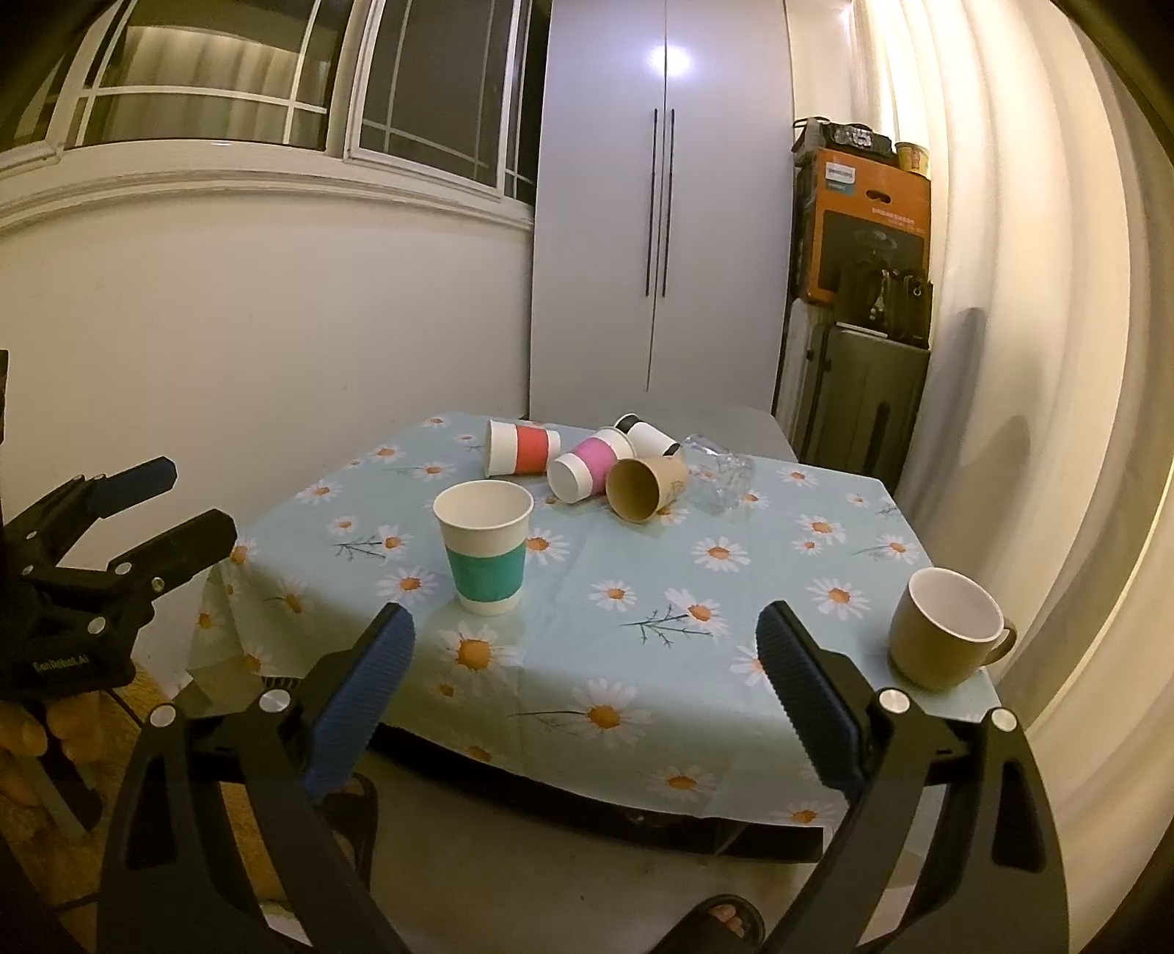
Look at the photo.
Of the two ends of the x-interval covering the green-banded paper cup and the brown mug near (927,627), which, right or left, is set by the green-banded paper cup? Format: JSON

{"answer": "left"}

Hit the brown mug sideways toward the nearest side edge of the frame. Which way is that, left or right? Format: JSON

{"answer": "right"}

